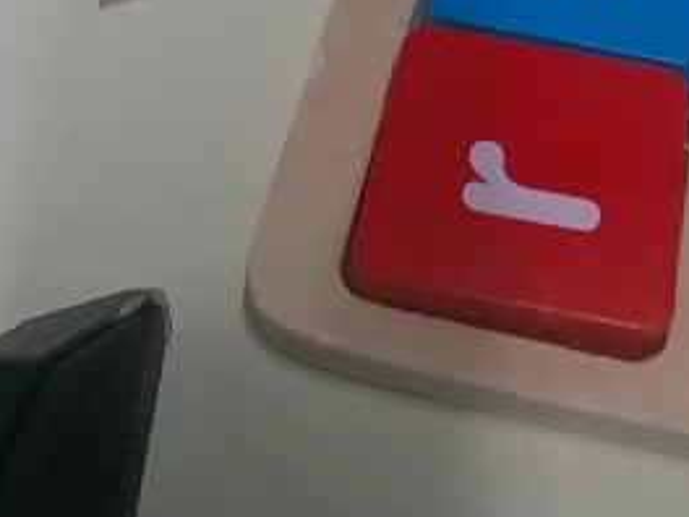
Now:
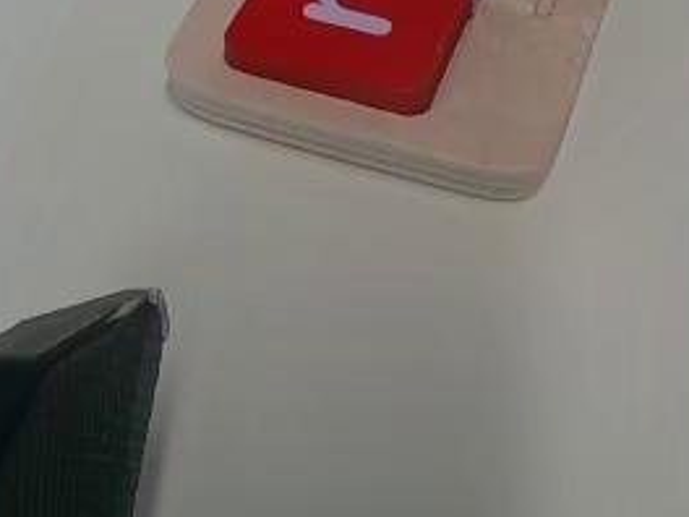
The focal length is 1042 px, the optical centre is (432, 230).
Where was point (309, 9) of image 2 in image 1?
[471, 193]
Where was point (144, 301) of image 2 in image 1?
on the gripper
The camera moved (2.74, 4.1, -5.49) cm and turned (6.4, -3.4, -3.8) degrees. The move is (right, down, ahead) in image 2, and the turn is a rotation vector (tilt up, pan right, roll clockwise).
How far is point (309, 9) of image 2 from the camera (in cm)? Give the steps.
Match in image 1: (471, 193)
Lens distortion: small
Without the rotation = (471, 193) rotated by (-6.4, 3.4, 3.8) degrees = (532, 314)
Shift in y = 314 - 9 = 305 px
Pixels from centre = 314 - 230 = 84 px
Depth = (focal length · move down - pixels from centre · move ahead) / shift = (1042 · 4.1 - 84 · (-5.49)) / 305 = (4272.2 - (-461.16)) / 305 = 4733.36 / 305 = 15.5 cm
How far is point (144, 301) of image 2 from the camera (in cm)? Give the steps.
Match in image 1: it moves with the camera, so can't triangulate
Depth by eye ≈ 10.0 cm
